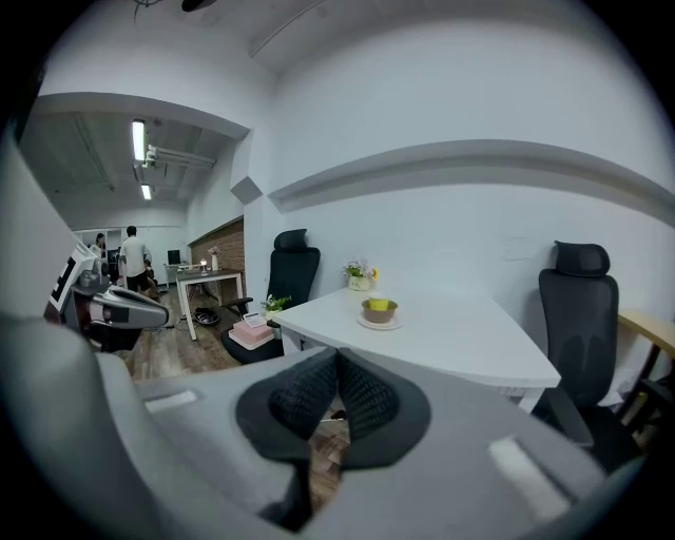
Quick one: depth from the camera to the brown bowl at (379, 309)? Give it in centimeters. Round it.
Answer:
47 cm.
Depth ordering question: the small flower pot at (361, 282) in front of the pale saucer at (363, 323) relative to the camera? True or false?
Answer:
False
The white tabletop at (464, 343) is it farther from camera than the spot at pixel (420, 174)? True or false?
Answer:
False
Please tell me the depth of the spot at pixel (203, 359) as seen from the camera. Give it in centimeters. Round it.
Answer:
The camera is 114 cm from the spot at pixel (203, 359).
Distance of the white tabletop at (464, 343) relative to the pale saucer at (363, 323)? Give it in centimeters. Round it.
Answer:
approx 28 cm
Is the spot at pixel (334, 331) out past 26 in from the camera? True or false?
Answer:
False
